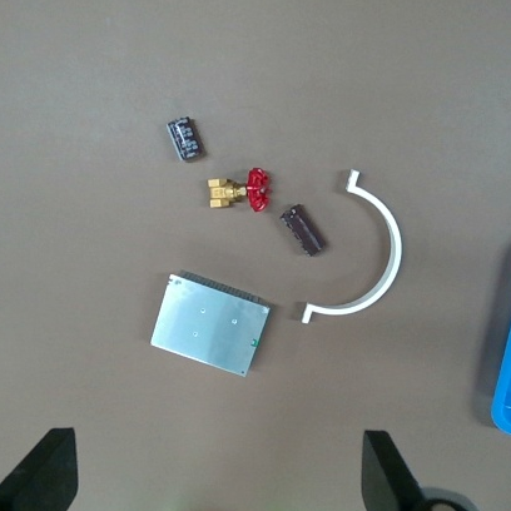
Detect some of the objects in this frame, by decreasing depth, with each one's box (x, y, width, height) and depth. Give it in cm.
silver metal box: [152, 272, 117, 104]; 61.1 cm
white curved handle: [302, 170, 100, 153]; 59.3 cm
brass valve: [208, 179, 40, 29]; 59.0 cm

